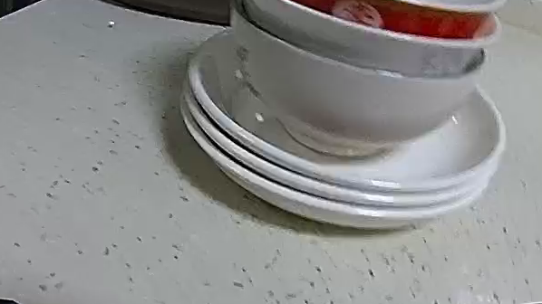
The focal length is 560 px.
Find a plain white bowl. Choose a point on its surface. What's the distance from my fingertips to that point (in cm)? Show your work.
Where the fingertips would meet: pixel (264, 287), depth ~ 13.1 cm
Plain white bowl: pixel (345, 109), depth ~ 20.0 cm
Ahead = object depth - fingertip depth = 20.0 - 13.1 = 6.9 cm
Right of the fingertips ~ 2.9 cm
Down from the fingertips ~ -4.6 cm
Distance = sqrt(ahead**2 + right**2 + down**2) = sqrt(6.9**2 + 2.9**2 + (-4.6)**2) = 8.8 cm
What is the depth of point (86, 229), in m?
0.207
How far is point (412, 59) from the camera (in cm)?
18.5
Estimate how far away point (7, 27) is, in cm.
34.4
